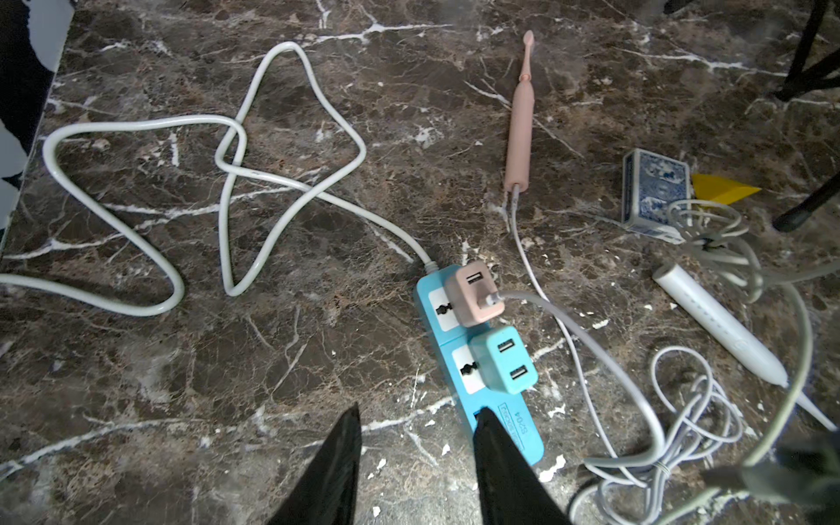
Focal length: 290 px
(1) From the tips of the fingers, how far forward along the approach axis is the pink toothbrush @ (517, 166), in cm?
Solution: ~25.9 cm
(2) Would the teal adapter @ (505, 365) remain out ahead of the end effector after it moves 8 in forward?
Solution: No
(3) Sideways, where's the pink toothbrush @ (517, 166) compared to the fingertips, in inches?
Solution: 4.5 in right
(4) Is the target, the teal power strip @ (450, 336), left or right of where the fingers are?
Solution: Right
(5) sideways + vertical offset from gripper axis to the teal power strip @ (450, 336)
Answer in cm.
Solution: 3.2 cm right, then 8.0 cm down
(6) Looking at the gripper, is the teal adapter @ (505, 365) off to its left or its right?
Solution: Right
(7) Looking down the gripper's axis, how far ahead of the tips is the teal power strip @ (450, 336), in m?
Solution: ~0.128 m
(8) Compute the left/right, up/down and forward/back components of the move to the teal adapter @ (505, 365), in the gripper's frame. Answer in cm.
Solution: 6.3 cm right, then 6.5 cm down, then 8.4 cm forward
